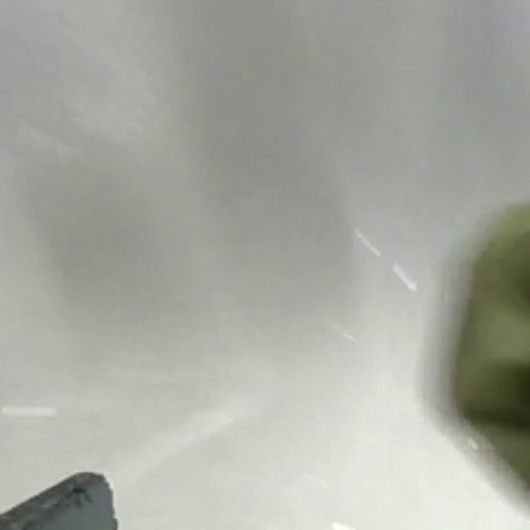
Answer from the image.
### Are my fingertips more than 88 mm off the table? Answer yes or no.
Yes

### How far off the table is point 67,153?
0 mm

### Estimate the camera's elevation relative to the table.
225 mm

